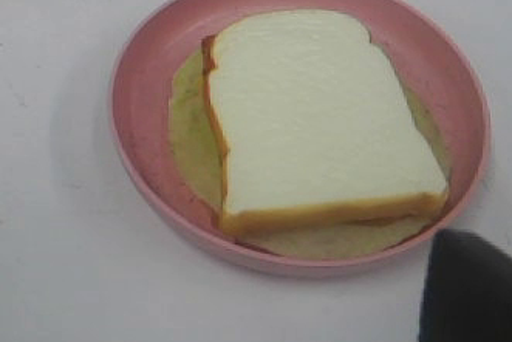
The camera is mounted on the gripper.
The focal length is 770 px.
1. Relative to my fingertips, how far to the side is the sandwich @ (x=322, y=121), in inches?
right 3 in
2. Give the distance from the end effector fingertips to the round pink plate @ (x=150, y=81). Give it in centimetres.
about 33 cm
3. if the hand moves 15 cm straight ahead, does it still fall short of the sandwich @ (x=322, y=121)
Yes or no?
yes
